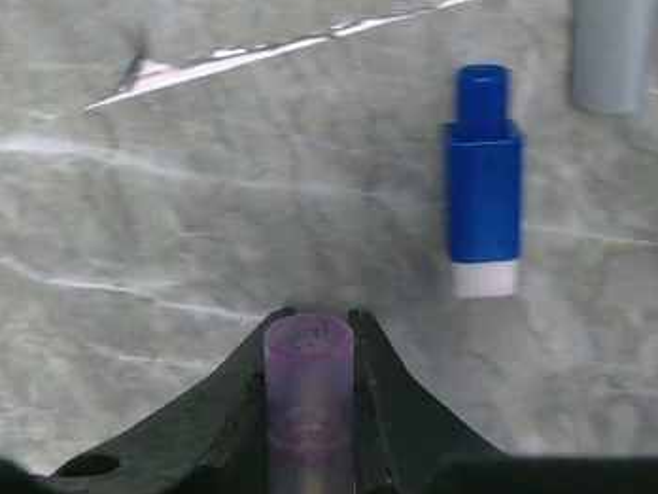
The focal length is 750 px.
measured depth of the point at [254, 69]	5.1 in.
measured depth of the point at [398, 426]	3.5 in.
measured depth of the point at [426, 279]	5.8 in.
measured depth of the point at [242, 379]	4.2 in.
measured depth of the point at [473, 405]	6.4 in.
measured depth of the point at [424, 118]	5.2 in.
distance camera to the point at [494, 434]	6.5 in.
